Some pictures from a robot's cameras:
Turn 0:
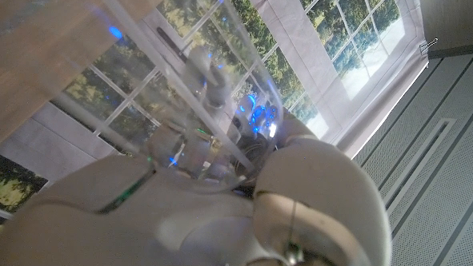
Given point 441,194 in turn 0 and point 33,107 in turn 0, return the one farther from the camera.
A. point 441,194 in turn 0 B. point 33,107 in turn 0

A. point 441,194 in turn 0

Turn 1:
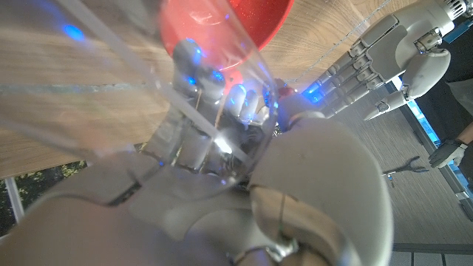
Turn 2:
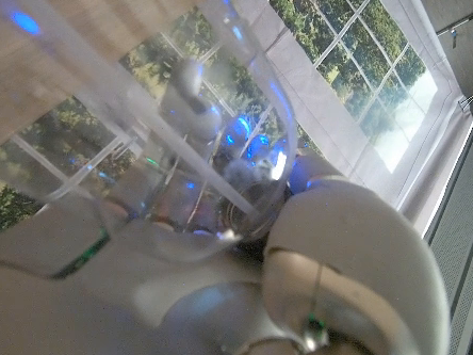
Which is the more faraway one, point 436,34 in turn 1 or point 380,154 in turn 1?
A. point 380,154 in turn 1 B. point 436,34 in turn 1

A. point 380,154 in turn 1

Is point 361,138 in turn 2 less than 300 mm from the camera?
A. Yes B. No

B. No

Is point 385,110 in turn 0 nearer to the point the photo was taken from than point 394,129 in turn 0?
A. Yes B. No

A. Yes

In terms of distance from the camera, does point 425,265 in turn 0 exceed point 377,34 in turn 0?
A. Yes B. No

A. Yes

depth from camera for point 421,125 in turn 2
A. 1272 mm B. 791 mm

B. 791 mm

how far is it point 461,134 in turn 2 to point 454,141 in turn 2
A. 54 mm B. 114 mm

A. 54 mm

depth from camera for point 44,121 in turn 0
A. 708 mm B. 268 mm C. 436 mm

C. 436 mm

